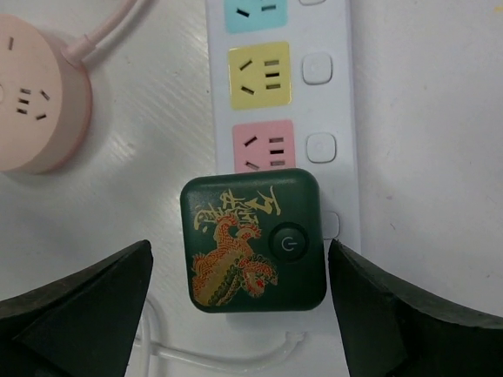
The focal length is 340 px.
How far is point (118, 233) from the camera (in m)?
0.240
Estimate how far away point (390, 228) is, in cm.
20.8
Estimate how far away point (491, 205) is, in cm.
19.7
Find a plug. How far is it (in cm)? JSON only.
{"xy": [252, 239], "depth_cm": 13.3}
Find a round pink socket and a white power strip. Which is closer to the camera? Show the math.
Round pink socket: pixel (17, 97), depth ~ 21.5 cm
White power strip: pixel (340, 104), depth ~ 18.0 cm
Comparison: 18.0 < 21.5
Closer to the camera: white power strip
